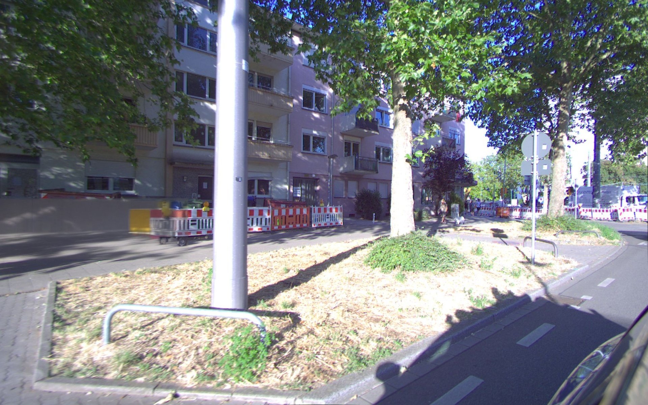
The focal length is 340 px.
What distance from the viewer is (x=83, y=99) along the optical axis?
6550 millimetres

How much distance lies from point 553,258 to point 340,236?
6.85 m

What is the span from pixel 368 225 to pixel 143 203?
34.5ft

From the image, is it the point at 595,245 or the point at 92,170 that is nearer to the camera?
the point at 595,245

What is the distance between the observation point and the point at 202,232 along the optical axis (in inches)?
474

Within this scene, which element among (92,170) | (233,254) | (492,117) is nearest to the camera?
(233,254)

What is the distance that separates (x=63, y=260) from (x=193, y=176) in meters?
9.66

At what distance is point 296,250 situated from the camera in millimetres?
8650

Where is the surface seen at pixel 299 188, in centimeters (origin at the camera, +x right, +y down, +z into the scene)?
(-134, -62, 2192)

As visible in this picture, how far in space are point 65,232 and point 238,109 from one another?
967cm

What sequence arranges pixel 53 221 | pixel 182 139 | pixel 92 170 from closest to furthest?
pixel 53 221 → pixel 92 170 → pixel 182 139

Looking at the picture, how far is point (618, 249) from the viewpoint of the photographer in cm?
1040

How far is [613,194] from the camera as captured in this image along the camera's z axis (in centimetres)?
3614

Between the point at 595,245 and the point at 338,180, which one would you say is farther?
the point at 338,180

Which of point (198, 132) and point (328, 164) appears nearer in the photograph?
point (198, 132)

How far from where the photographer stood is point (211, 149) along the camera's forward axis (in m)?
17.8

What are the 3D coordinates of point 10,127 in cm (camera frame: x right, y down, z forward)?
(-1027, -228, 1115)

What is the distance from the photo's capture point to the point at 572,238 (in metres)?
12.2

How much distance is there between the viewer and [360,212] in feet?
76.2

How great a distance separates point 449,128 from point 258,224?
24131mm

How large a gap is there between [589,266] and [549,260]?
2.62 ft

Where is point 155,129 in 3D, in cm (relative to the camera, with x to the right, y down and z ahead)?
(-469, -189, 956)

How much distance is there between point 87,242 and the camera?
9.35 meters
